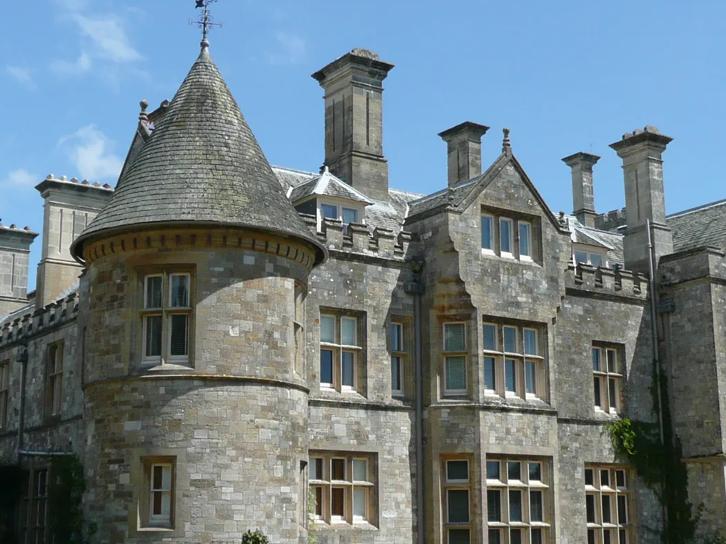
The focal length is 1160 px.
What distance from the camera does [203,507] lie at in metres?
19.4

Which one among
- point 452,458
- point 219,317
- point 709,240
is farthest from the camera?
point 709,240

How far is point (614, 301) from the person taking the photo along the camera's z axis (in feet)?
91.0

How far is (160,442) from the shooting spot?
1967 centimetres

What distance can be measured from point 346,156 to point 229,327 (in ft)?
26.1

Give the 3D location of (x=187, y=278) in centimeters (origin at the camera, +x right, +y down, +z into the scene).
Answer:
(-310, 12, 2048)

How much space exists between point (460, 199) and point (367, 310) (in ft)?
10.8

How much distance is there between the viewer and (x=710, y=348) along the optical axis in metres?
27.3

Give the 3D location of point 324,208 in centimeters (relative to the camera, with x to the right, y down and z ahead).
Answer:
(-84, -137, 2494)

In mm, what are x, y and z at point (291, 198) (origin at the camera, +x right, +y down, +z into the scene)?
(-1598, -1655, 25942)

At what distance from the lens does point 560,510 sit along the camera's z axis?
82.4 ft

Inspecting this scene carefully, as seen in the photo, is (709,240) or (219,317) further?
(709,240)

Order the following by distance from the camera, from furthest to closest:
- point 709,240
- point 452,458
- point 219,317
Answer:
point 709,240 → point 452,458 → point 219,317

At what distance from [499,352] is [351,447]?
399 centimetres

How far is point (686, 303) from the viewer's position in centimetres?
2807

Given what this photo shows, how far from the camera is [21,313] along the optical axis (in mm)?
28587

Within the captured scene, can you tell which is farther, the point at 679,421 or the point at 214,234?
the point at 679,421

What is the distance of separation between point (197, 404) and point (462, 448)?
629 centimetres

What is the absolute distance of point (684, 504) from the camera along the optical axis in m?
27.3

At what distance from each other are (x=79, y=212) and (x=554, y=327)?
1254 cm

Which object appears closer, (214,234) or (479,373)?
(214,234)

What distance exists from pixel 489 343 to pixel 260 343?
615 centimetres

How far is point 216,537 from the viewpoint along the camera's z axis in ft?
63.3
